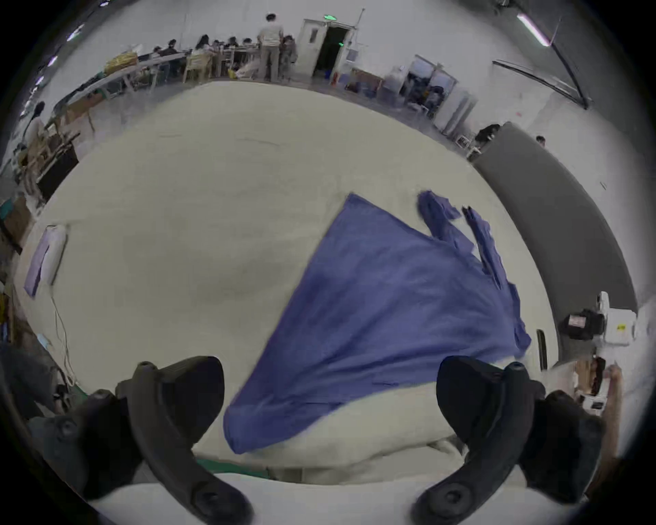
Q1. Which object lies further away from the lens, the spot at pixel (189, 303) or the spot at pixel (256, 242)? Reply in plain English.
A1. That would be the spot at pixel (256, 242).

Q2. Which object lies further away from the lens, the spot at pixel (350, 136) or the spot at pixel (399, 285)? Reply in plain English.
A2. That would be the spot at pixel (350, 136).

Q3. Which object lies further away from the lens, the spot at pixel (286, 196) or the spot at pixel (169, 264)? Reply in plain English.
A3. That would be the spot at pixel (286, 196).

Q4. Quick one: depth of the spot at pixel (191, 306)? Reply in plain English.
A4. 20 centimeters, roughly.

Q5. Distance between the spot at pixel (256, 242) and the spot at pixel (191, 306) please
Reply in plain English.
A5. ~13 centimeters

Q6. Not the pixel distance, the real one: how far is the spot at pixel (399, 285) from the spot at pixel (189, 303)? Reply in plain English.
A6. approx 31 centimeters

